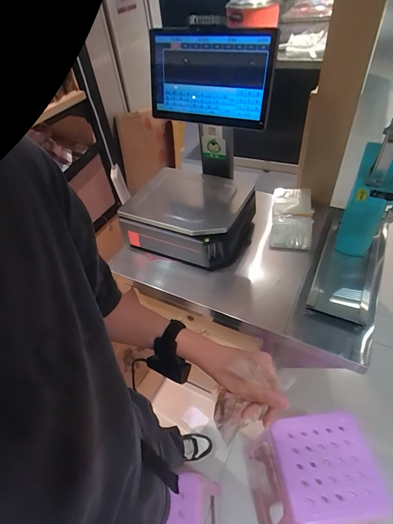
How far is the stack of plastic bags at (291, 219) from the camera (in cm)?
109.7
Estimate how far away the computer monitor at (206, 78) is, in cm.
90.2
